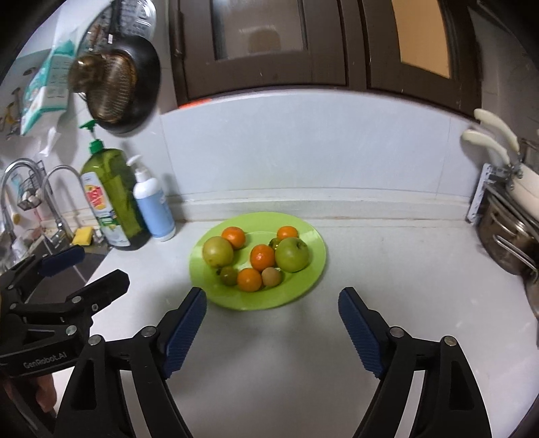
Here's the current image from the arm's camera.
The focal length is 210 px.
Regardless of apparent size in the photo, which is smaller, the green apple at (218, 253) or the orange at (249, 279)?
orange
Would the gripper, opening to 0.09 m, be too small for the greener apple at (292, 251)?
No
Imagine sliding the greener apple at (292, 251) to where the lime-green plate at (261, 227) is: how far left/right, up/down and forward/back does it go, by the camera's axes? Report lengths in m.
left 0.049, up 0.035 and forward 0.111
